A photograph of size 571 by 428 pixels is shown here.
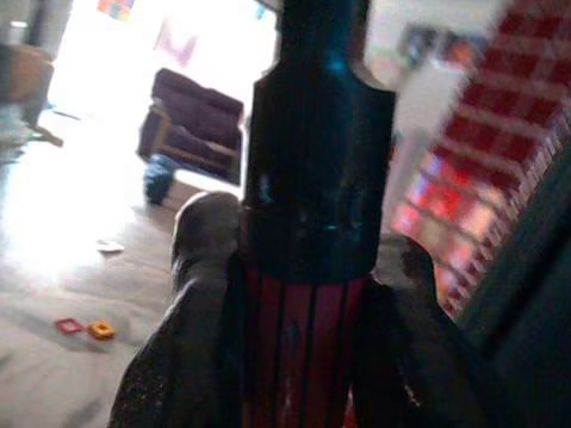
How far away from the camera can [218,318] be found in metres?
0.07

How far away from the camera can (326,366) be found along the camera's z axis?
82mm

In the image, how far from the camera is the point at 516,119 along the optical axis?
670mm

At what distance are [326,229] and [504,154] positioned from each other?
26.38 inches

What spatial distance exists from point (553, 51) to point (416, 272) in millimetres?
691

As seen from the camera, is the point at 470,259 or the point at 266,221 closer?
the point at 266,221

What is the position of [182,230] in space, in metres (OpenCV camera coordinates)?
(-0.021, 0.003, 0.097)

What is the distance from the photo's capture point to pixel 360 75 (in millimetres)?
69

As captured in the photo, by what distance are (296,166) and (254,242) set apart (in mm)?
14

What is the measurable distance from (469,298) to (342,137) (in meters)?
0.66

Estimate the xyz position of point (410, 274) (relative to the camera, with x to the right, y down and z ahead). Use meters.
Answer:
(0.021, 0.010, 0.085)

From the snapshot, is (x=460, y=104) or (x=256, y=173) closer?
(x=256, y=173)

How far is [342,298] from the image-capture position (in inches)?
3.06

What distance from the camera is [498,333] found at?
2.287 ft

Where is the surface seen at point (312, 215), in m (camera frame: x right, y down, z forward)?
(0.004, 0.000, 0.072)

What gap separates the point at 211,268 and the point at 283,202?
0.054 feet

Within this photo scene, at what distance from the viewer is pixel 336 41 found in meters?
0.07

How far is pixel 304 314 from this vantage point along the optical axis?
0.08m

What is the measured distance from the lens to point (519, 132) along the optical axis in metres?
0.67

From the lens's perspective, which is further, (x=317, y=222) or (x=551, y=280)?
(x=551, y=280)
